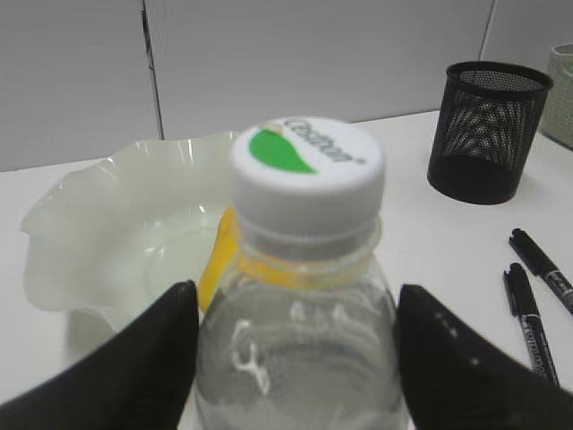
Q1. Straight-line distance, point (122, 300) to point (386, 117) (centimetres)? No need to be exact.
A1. 39 centimeters

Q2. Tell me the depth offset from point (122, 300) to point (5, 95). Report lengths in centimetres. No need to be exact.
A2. 11 centimeters

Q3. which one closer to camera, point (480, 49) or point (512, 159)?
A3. Point (512, 159)

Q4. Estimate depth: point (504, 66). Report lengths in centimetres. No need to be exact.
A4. 40 centimeters

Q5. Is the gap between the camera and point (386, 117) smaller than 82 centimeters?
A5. Yes

